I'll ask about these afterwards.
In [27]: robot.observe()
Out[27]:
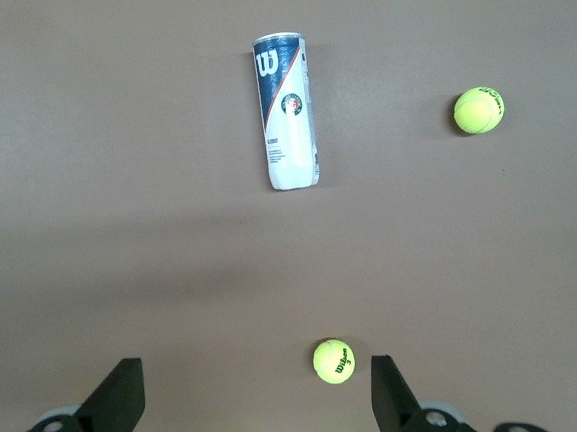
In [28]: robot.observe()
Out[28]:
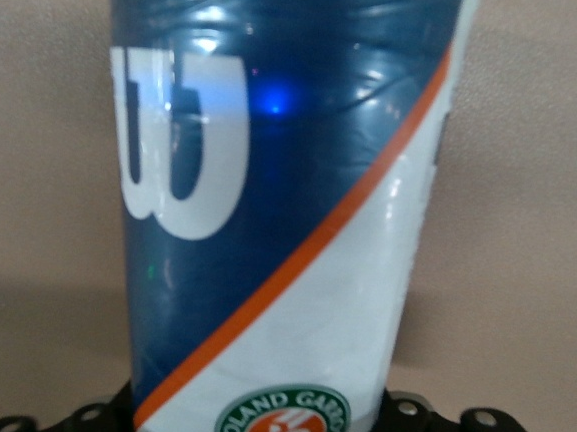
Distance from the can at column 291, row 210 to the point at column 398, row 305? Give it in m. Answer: 0.044 meters or so.
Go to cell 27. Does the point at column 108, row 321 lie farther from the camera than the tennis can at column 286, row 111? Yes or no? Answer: Yes
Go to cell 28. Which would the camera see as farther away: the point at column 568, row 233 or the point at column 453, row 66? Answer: The point at column 568, row 233 sits farther back.
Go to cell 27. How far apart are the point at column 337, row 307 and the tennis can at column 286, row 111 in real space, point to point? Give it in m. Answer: Looks like 0.334 meters.
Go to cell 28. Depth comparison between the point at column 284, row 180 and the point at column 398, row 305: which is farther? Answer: That would be the point at column 398, row 305.
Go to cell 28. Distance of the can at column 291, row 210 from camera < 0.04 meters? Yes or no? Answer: No
